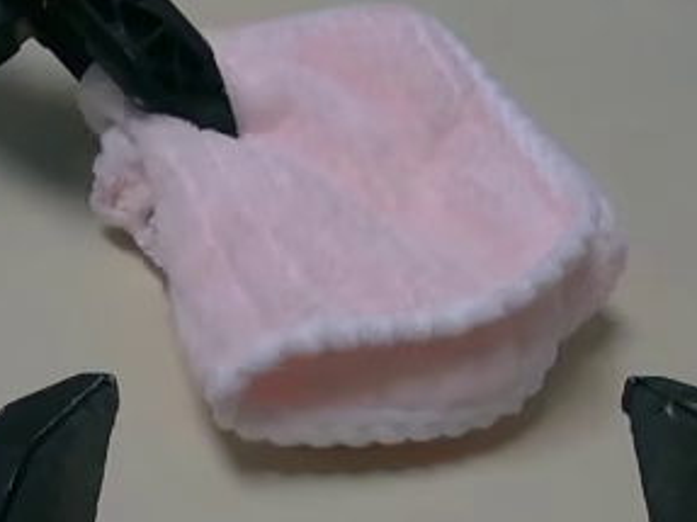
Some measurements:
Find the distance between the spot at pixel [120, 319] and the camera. Around 10.4 inches
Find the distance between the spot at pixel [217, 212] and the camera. Around 10.5 inches
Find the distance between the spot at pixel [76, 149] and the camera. Around 13.3 inches
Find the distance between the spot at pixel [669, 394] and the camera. Around 4.6 inches
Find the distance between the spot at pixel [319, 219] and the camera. Around 10.5 inches
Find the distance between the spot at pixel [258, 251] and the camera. Around 10.0 inches
